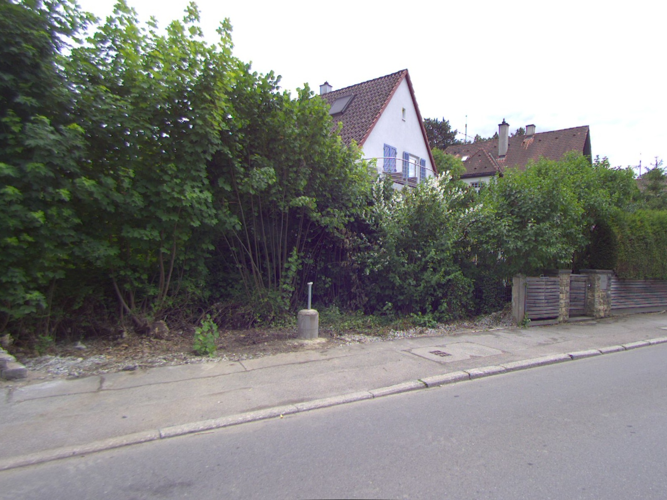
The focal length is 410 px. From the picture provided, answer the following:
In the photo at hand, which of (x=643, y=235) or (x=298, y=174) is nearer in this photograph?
(x=298, y=174)

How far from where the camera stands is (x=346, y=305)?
1032 cm

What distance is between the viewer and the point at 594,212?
36.8 ft

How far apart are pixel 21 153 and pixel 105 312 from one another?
2945 mm

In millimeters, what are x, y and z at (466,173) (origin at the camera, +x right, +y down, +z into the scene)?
(9328, -5184, 28395)

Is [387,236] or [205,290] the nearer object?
[205,290]

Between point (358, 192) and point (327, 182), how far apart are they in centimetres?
96

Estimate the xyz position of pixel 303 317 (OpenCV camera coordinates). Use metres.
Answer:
(-0.54, 1.19, 7.51)

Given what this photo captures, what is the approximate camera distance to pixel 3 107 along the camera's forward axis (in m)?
5.34

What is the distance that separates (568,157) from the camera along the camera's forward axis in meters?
11.8

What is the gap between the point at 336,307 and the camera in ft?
33.7

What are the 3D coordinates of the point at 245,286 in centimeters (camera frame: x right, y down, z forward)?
(-190, 77, 905)

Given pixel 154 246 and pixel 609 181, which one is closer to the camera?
pixel 154 246

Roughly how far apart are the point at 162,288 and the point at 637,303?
43.2 ft

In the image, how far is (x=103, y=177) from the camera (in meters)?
6.15

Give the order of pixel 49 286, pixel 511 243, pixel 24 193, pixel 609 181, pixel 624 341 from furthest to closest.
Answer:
pixel 609 181 → pixel 511 243 → pixel 624 341 → pixel 49 286 → pixel 24 193

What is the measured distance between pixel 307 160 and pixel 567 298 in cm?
749

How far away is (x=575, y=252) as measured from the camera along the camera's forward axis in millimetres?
12105

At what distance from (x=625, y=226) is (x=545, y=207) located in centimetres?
401

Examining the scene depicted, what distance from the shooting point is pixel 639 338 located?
25.9 ft

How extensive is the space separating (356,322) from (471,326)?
2.39 metres

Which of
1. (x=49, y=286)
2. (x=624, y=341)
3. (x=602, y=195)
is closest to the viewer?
(x=49, y=286)

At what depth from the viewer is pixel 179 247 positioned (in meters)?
7.96
